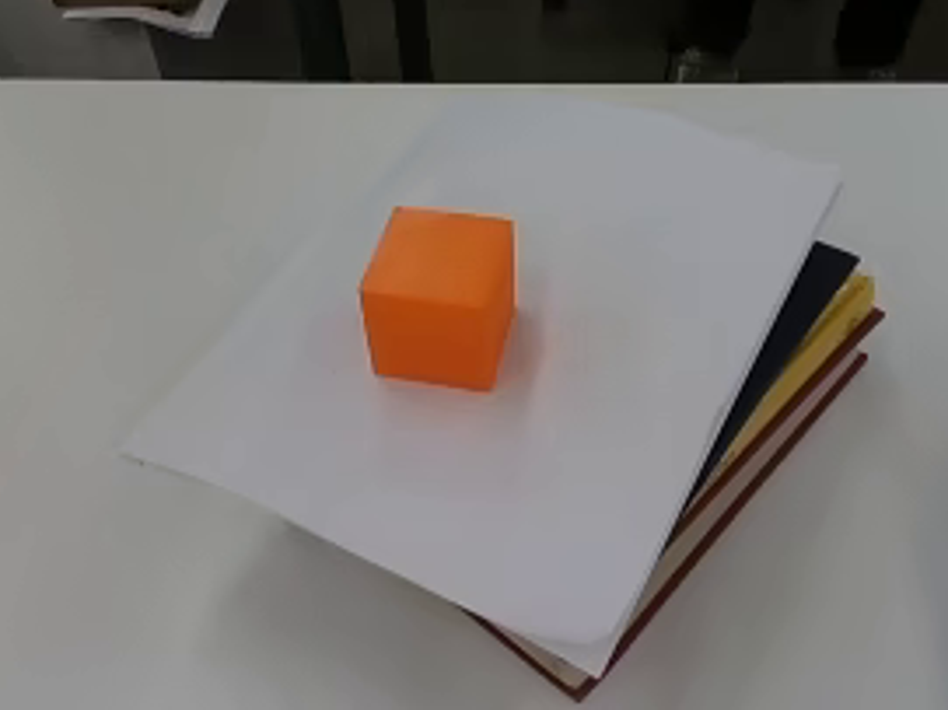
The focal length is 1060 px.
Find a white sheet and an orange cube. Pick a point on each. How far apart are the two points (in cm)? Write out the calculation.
White sheet: at (589, 396), depth ≈ 41.9 cm
Orange cube: at (439, 295), depth ≈ 39.5 cm
Gap across the image ≈ 7.1 cm
Depth gap = 41.9 - 39.5 = 2.4 cm
Straight-line distance = √(gap across the image² + depth gap²) = √(7.1² + 2.4²) = 7.5 cm
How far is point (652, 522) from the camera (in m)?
0.378
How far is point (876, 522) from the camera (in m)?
0.488
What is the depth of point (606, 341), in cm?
43.8
